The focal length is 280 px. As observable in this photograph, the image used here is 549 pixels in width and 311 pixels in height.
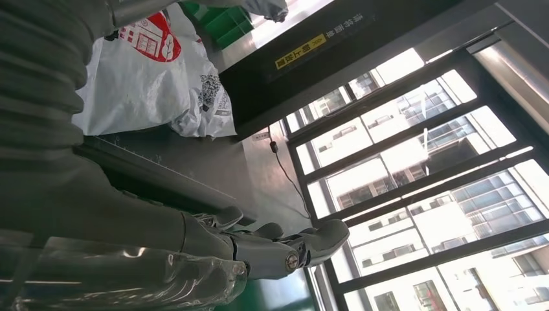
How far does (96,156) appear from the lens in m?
0.22

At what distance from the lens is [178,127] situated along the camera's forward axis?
30.4cm

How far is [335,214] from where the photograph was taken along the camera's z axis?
2451 millimetres
